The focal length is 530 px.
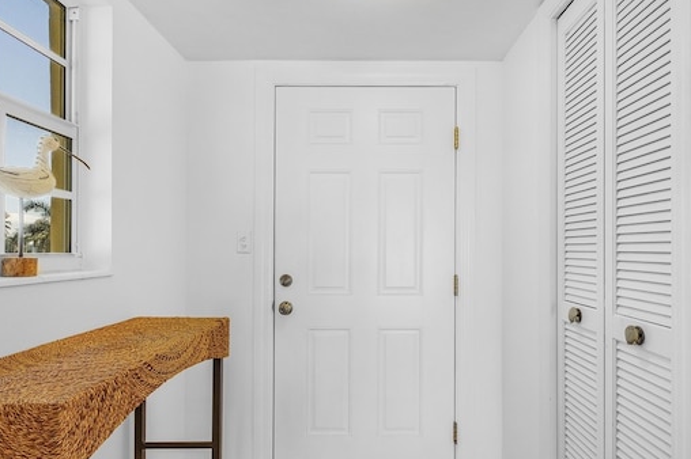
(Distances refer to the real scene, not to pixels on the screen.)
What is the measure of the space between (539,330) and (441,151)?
3.51ft

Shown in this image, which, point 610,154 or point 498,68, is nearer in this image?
point 610,154

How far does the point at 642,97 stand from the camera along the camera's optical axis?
140cm

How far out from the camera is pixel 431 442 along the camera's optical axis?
2.67 m

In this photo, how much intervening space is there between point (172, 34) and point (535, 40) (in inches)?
62.1

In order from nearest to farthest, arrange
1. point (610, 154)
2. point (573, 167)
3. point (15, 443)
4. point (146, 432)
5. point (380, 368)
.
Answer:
point (15, 443) → point (610, 154) → point (573, 167) → point (146, 432) → point (380, 368)

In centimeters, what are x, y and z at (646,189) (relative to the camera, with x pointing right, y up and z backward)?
(79, 10, -137)

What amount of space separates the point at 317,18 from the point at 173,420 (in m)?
1.92

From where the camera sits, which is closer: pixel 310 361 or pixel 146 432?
pixel 146 432

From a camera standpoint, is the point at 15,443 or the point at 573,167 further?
the point at 573,167

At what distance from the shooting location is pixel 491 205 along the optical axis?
8.84 ft

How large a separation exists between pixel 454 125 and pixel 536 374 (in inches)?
51.2

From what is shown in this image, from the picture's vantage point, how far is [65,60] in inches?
75.8

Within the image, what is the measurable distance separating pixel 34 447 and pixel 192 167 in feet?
6.70

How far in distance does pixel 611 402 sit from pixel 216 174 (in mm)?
2037

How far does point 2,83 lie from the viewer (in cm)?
159

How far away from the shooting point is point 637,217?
1418mm

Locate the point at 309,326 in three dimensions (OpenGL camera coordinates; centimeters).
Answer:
(-18, -50, -271)

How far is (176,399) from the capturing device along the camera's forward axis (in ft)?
8.32

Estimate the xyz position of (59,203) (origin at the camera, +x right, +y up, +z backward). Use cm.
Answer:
(-98, 9, -187)

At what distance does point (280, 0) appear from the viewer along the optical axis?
6.88 feet

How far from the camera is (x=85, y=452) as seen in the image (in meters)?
0.91

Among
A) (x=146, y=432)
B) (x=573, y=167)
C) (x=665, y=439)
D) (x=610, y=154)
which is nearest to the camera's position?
(x=665, y=439)
